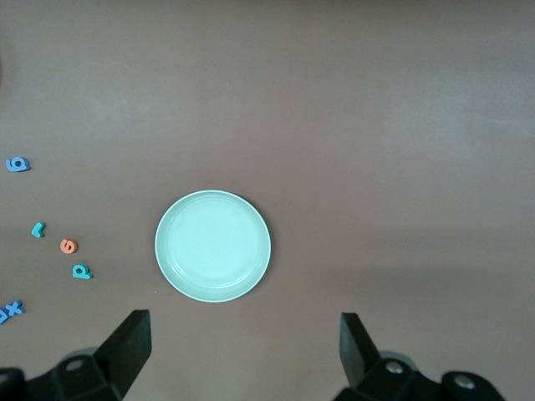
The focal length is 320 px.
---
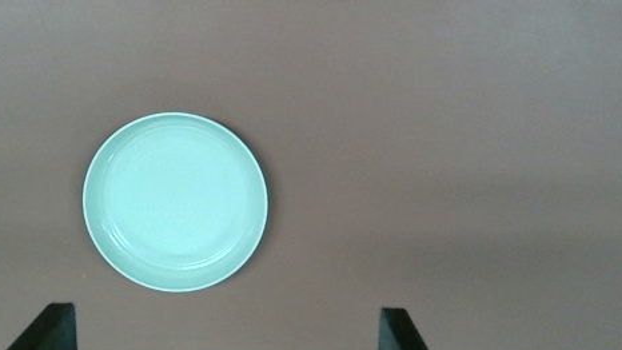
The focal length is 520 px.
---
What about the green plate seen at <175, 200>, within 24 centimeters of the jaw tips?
No
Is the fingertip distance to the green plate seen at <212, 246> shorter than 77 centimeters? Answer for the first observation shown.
Yes
